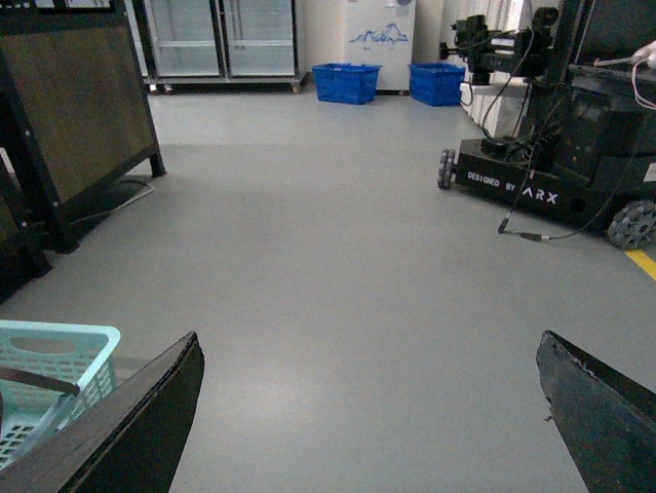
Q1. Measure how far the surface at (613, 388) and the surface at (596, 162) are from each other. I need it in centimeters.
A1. About 132.7cm, straight-line.

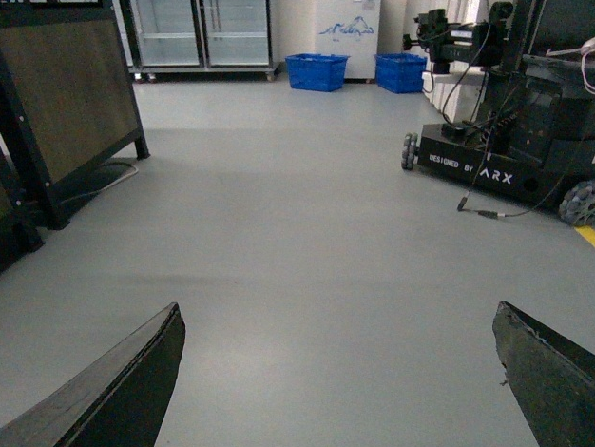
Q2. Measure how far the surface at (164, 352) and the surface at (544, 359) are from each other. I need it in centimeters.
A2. About 8.3cm, straight-line.

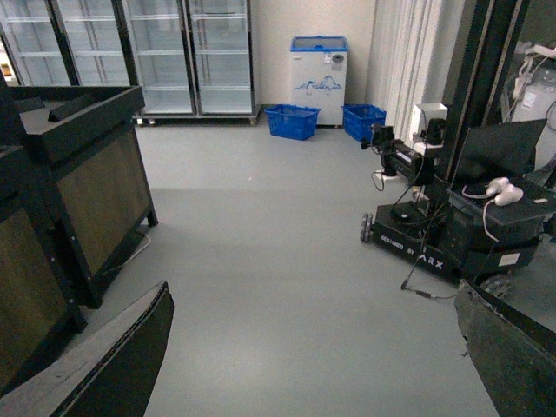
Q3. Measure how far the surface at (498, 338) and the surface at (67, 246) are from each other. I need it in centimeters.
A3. About 125.4cm, straight-line.

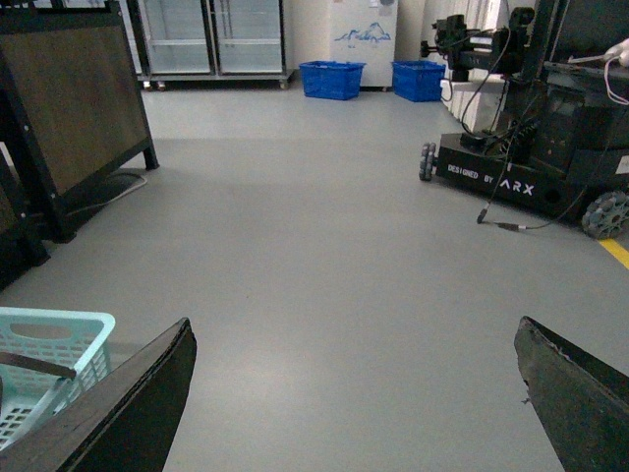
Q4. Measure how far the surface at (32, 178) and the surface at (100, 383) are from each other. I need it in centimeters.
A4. About 135.0cm, straight-line.

